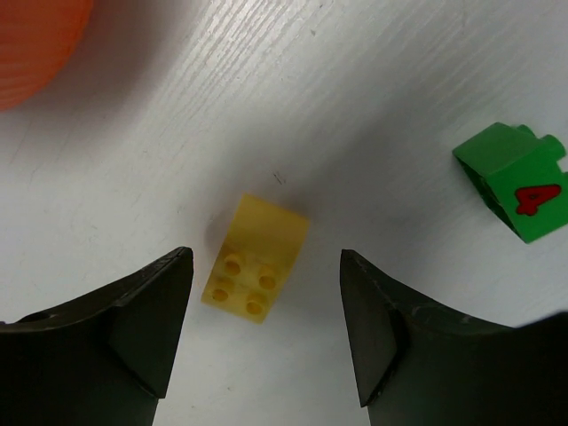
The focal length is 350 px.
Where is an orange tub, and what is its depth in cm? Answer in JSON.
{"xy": [35, 40], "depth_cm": 9.4}
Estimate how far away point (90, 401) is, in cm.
7.3
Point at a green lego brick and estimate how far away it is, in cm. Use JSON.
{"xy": [519, 195], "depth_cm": 11.2}
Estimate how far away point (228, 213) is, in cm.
16.2
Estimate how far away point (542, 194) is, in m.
0.111
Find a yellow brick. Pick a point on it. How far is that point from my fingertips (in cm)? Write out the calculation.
Where the fingertips would meet: at (264, 255), depth: about 14.9 cm
Yellow brick: at (257, 257), depth: about 14.9 cm
Ahead = object depth - fingertip depth = 14.9 - 14.9 = 0.0 cm
Right of the fingertips: about -0.3 cm
Down from the fingertips: about 0.1 cm
Straight-line distance = sqrt(ahead^2 + right^2 + down^2) = sqrt(0.0^2 + (-0.3)^2 + 0.1^2) = 0.3 cm
